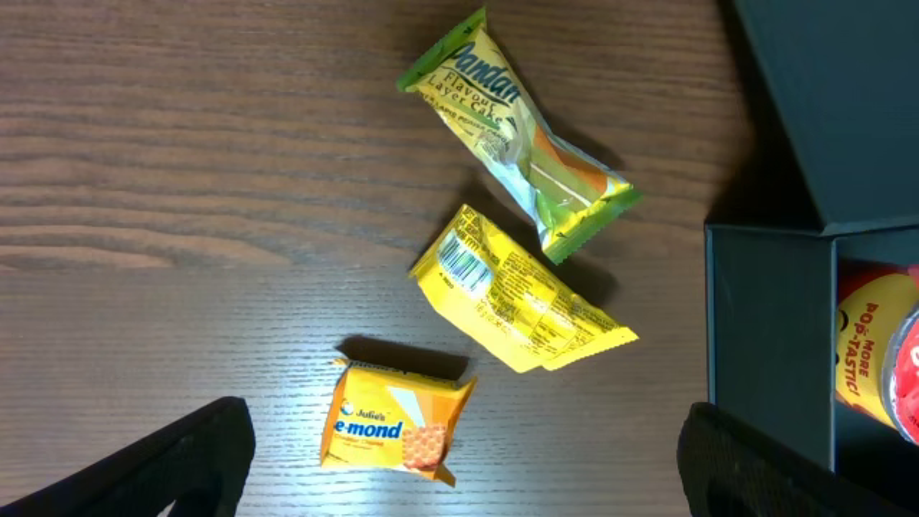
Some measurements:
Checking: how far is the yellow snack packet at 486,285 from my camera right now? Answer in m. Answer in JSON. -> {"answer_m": 0.222}
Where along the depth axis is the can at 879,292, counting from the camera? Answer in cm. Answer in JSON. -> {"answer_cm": 19.1}
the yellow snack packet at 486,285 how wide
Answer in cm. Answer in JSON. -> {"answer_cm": 4.9}
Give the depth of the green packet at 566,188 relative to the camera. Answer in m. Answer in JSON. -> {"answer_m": 0.216}
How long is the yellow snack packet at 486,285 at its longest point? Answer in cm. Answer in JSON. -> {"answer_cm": 9.6}
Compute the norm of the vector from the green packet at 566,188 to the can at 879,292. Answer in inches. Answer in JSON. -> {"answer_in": 5.3}
